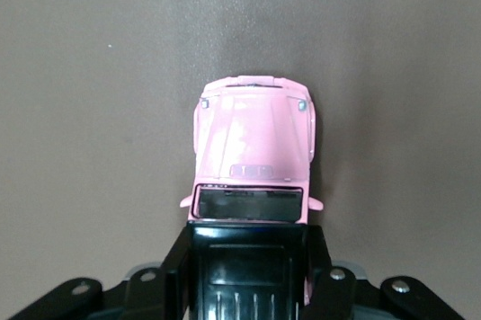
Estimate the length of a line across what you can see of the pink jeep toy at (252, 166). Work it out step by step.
True span ~ 5.9 cm
Edge pixels: (251, 220), (255, 77)
Apparent span = sqrt((255 - 251)**2 + (220 - 77)**2) = 143 px
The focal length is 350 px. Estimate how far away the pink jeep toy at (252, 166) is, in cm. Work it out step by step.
Distance = focal length * true span / apparent span = 350 * 5.9 / 143 = 14.4 cm
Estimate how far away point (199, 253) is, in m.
0.12
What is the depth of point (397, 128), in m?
0.16
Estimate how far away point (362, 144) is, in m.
0.16
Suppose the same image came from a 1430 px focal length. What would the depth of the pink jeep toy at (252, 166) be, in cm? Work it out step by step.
Distance = focal length * true span / apparent span = 1430 * 5.9 / 143 = 59.0 cm
